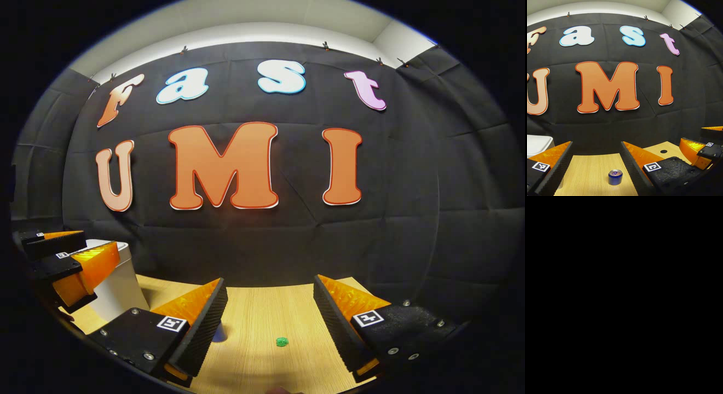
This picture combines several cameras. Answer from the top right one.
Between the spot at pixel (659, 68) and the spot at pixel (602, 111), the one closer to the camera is the spot at pixel (602, 111).
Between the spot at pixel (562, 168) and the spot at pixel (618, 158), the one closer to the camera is the spot at pixel (562, 168).
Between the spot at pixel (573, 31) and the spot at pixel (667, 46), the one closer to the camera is the spot at pixel (573, 31).
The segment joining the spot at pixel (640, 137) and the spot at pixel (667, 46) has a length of 852 mm.
